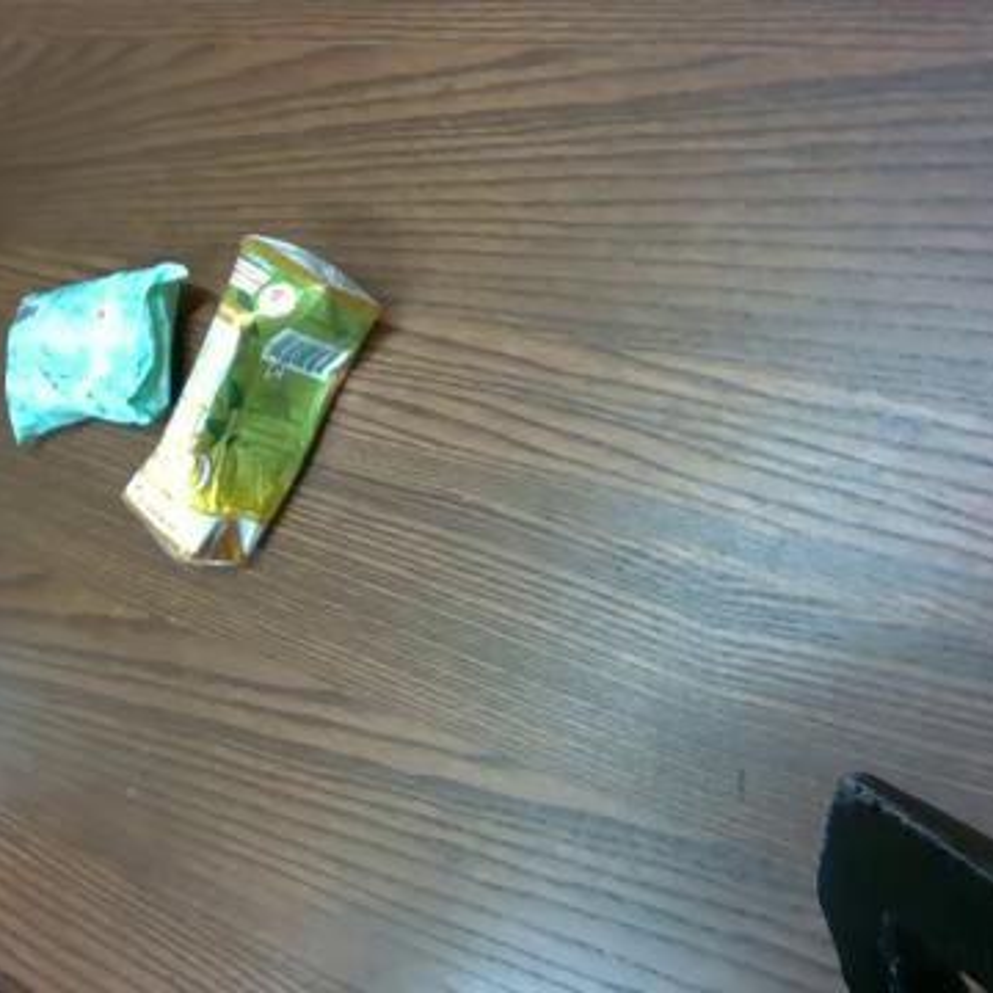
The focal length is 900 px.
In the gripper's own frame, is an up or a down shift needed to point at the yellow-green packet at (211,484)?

down

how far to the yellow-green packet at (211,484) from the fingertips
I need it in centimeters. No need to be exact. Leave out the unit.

28

